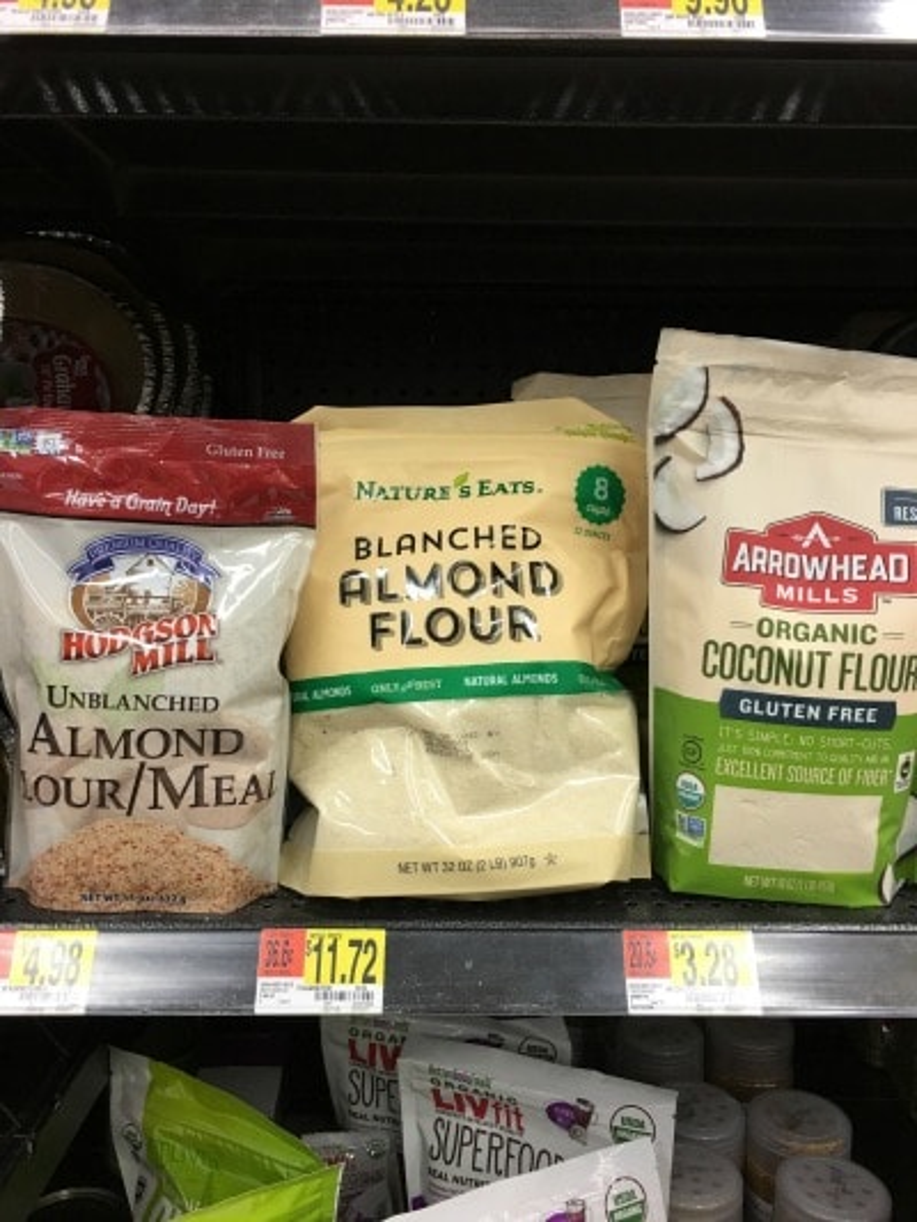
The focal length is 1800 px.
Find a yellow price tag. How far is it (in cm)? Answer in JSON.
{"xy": [53, 959], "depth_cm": 89.5}
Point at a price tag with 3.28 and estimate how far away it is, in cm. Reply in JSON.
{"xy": [691, 970], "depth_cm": 89.3}
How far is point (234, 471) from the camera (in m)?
0.94
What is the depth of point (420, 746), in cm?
93.4
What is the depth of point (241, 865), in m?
0.94
